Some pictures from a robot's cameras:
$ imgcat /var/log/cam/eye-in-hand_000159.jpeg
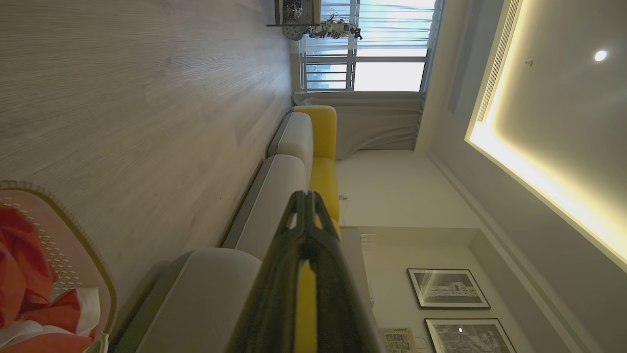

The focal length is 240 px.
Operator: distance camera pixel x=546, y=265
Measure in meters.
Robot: 1.93 m.
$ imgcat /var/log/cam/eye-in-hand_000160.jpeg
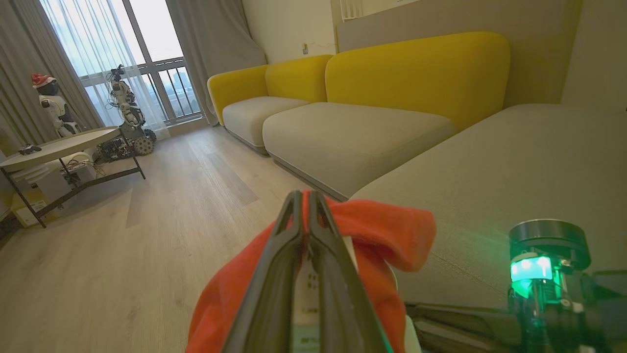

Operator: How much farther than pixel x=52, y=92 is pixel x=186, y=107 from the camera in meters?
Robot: 1.33 m.
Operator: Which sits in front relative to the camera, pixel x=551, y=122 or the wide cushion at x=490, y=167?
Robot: The wide cushion at x=490, y=167.
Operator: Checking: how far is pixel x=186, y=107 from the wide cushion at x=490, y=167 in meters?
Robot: 3.81 m.
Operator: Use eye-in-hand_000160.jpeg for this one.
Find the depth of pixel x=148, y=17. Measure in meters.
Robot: 2.97 m.
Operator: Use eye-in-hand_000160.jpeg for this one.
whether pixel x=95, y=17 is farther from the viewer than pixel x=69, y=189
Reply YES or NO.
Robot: YES.
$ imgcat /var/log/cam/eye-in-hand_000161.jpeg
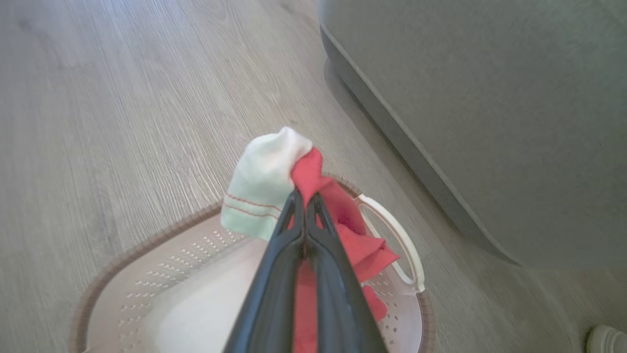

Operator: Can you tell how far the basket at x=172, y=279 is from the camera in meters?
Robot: 0.27 m.
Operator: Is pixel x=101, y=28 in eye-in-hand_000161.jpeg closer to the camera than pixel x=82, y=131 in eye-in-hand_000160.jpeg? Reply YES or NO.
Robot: YES.
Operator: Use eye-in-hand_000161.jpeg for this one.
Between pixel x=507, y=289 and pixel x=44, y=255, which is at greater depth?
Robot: Pixel x=507, y=289.
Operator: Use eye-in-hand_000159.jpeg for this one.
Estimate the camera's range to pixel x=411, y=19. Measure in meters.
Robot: 3.34 m.
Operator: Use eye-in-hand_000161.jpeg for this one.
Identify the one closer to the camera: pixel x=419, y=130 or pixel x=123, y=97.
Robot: Pixel x=419, y=130.
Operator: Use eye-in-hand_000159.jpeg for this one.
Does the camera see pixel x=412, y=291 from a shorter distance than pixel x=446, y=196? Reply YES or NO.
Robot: YES.
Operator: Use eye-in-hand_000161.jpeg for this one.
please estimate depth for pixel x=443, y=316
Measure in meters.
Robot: 0.39 m.
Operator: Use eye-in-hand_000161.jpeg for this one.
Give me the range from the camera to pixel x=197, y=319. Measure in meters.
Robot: 0.28 m.
